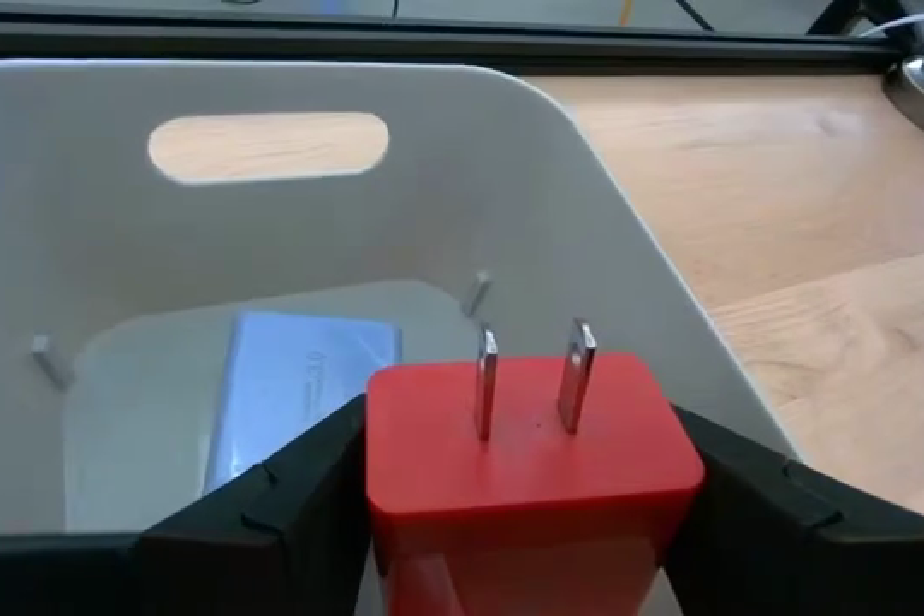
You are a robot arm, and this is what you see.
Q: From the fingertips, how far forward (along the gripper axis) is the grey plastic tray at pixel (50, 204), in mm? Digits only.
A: 25
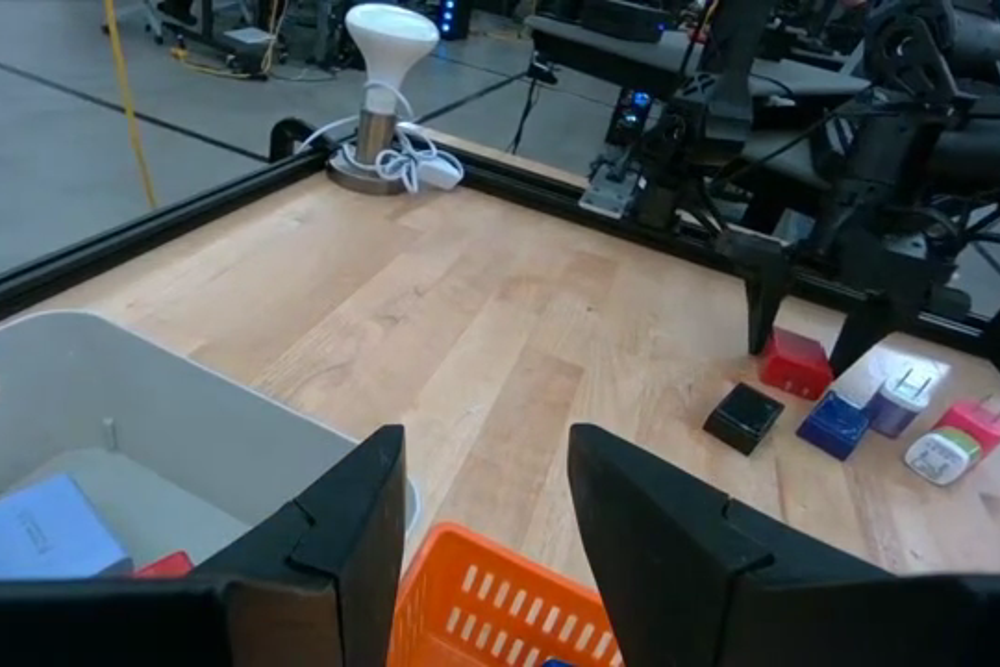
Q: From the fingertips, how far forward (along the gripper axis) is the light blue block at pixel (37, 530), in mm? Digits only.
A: 100
